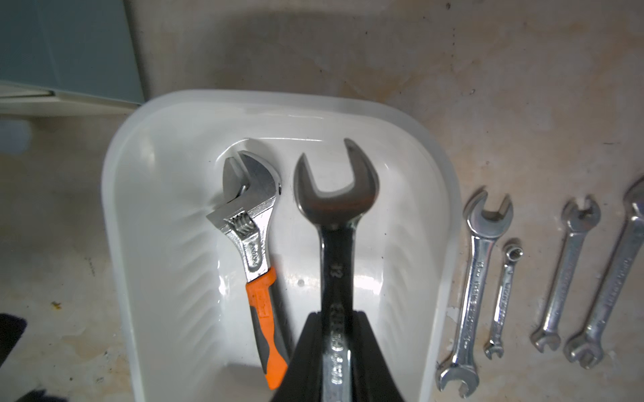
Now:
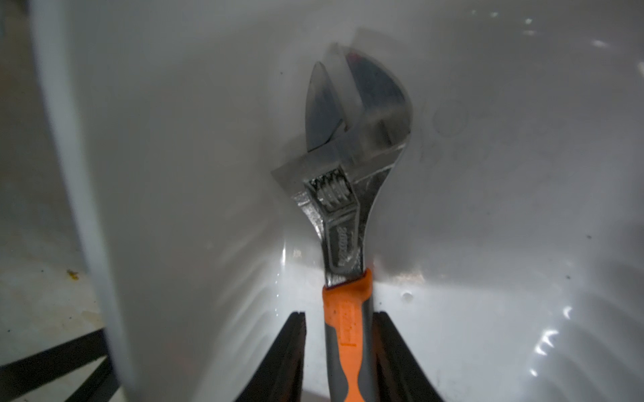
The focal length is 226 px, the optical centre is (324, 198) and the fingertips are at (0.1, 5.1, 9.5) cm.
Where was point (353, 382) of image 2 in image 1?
[271, 342]
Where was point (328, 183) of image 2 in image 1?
[240, 219]
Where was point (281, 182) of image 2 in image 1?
[212, 221]
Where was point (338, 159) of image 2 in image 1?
[243, 206]
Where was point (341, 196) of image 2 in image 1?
[248, 226]
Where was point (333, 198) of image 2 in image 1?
[244, 228]
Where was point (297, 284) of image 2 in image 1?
[230, 287]
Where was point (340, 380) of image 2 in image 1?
[263, 342]
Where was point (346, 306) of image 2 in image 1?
[260, 291]
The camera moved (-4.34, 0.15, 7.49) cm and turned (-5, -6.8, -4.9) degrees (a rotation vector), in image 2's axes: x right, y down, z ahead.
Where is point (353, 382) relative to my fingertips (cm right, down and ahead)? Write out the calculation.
In image 1: (271, 342)
Lens distortion: small
With the camera's turn undone = (271, 342) rotated by (5, 6.8, 4.9) degrees = (290, 309)
Disparity in y = 309 - 382 = -73 px
Pixels from centre = 309 - 198 = 111 px
Depth = (focal length * move down - pixels from centre * move ahead) / disparity = (226 * 0.15 - 111 * 7.49) / (-73) = (33.9 - 831.39) / (-73) = -797.49 / (-73) = 10.9 cm
Right of the camera ≈ 1.4 cm
Down from the camera ≈ 8.3 cm
Offset = (right, down, depth) - fingertips = (1.4, 8.3, 10.9) - (0.1, 5.1, 9.5) = (1.3, 3.2, 1.4) cm
Between the fingers? no
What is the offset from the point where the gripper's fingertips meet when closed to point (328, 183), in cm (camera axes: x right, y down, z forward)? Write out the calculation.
In image 1: (240, 219)
Lens distortion: small
With the camera's turn undone = (240, 219) rotated by (5, 6.8, 4.9) degrees = (269, 193)
Disparity in x = 269 - 328 = -59 px
Pixels from centre = 269 - 324 = -55 px
Depth = (focal length * move right - pixels from centre * move ahead) / disparity = (226 * (-4.34) - (-55) * 7.49) / (-59) = (-980.84 - (-411.95)) / (-59) = -568.89 / (-59) = 9.6 cm
Right of the camera = (x - centre x) * depth / focal length = (328 - 324) * 9.6 / 226 = 0.2 cm
Down from the camera = (y - centre y) * depth / focal length = (183 - 198) * 9.6 / 226 = -0.6 cm
Offset = (right, down, depth) - fingertips = (0.2, -0.6, 9.6) - (0.1, 5.1, 9.5) = (0.1, -5.7, 0.1) cm
Between the fingers? no
